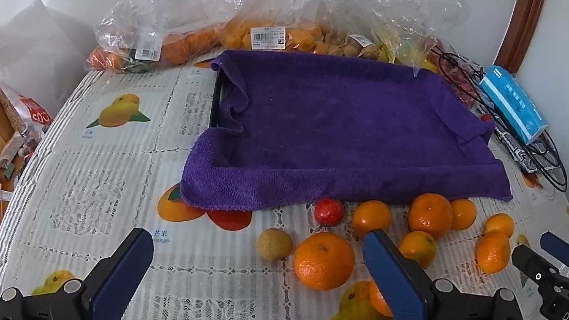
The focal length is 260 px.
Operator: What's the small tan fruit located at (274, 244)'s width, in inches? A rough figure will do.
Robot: Approx. 1 inch.
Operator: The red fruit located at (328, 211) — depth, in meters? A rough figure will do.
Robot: Approx. 0.19 meters.
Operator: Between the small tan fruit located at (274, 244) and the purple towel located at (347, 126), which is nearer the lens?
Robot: The small tan fruit.
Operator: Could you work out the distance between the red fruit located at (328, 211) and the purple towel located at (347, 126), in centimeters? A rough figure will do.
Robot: Approx. 13 centimeters.
